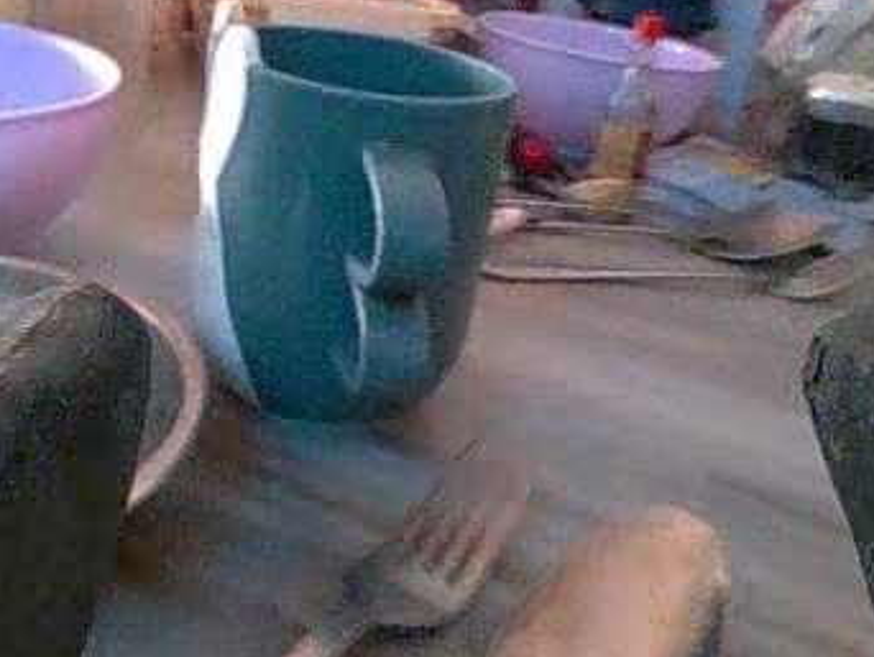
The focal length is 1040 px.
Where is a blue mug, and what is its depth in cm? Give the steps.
Pixel: (348, 149)
Edges: (199, 209), (483, 245)
Span in the image = sqrt((483 - 199)^2 + (245 - 209)^2) = 286 px
Actual span: about 6.8 cm
Depth = focal length * actual span / span in the image = 1040 * 6.8 / 286 = 24.7 cm
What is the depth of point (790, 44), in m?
0.62
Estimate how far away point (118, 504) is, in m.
0.09
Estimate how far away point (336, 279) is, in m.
0.24
